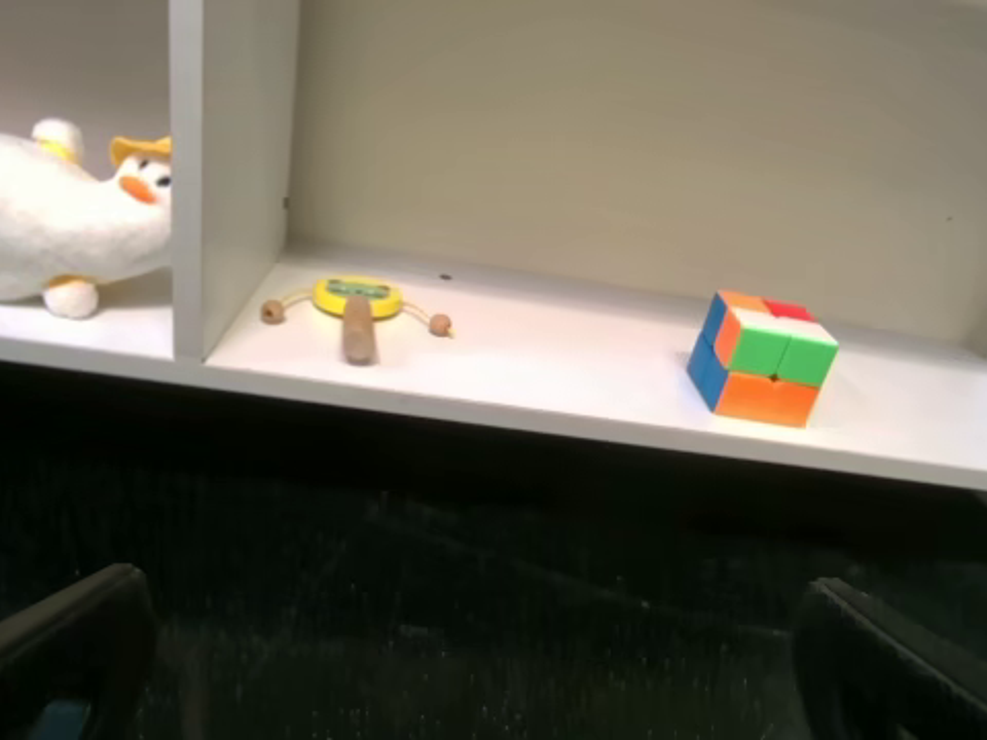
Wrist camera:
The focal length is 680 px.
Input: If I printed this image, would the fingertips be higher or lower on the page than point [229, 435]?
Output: lower
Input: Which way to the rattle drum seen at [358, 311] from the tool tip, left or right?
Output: left
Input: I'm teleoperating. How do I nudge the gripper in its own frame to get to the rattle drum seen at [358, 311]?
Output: left by 0.067 m, down by 0.067 m and forward by 0.260 m
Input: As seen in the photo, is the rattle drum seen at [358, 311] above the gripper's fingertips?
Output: yes
